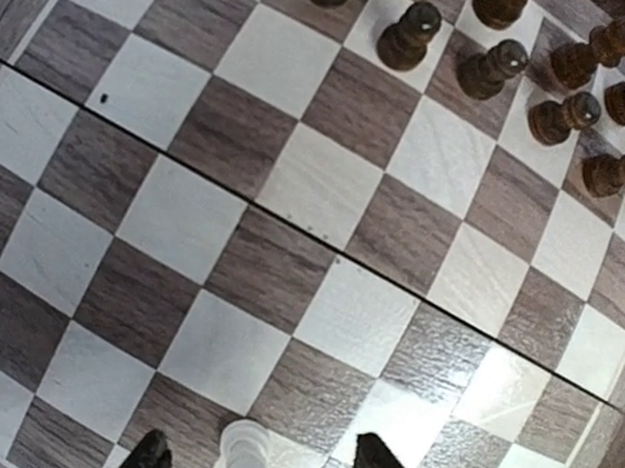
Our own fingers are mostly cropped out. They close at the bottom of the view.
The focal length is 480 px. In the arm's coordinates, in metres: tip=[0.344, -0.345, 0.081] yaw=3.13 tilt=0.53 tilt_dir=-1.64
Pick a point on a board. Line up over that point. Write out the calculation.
Board: pixel (183, 217)
Going straight down, the gripper lands at: (258, 396)
Error right in the image ≈ -0.022 m
Error up in the image ≈ 0.055 m
Image right, in the arm's axes = (cos(yaw), sin(yaw)) = (cos(3.13), sin(3.13)) = (-1.000, 0.012)
Image up, in the arm's axes = (-sin(yaw), cos(yaw)) = (-0.012, -1.000)
Move = error right * image right + error up * image up = -0.022 * (-1.000, 0.012) + 0.055 * (-0.012, -1.000) = (0.021, -0.055) m
Target = tip + move = (0.344, -0.345) + (0.021, -0.055) = (0.365, -0.400) m
Length of the move = sqrt(0.021^2 + (-0.055)^2) = 0.059 m
Lined up already (within 0.02 m)? 0.059 >= 0.02, so no
